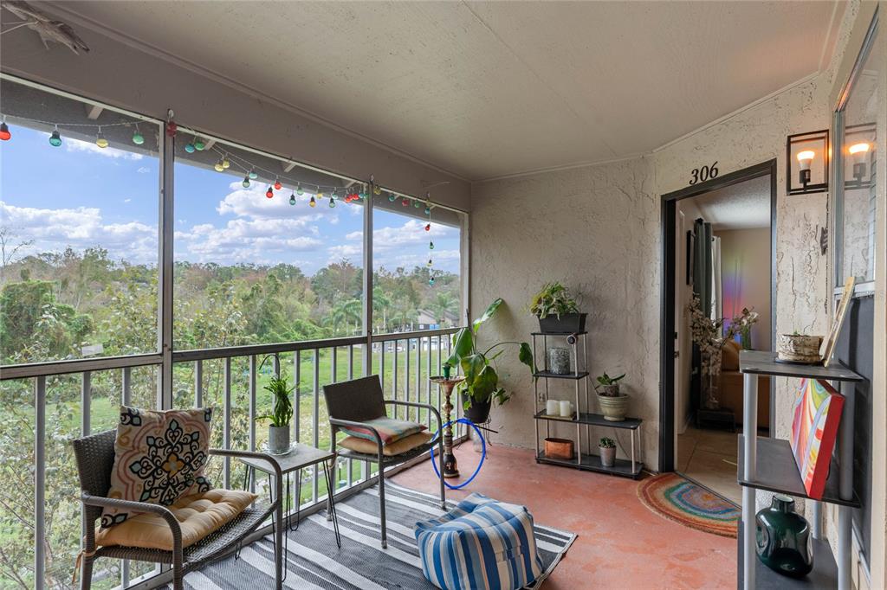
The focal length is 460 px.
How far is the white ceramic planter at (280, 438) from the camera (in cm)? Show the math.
Endpoints: (279, 426), (279, 455)
True span ~ 13.9 cm
Span in pixels = 455 - 426 = 29 px
Distance = focal length * true span / span in pixels = 460 * 13.9 / 29 = 220.5 cm
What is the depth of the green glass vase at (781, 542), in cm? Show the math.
Endpoints: (782, 495), (786, 576)
True span ~ 26.5 cm
Span in pixels = sqrt((786 - 782)**2 + (576 - 495)**2) = 81 px
Distance = focal length * true span / span in pixels = 460 * 26.5 / 81 = 150.5 cm
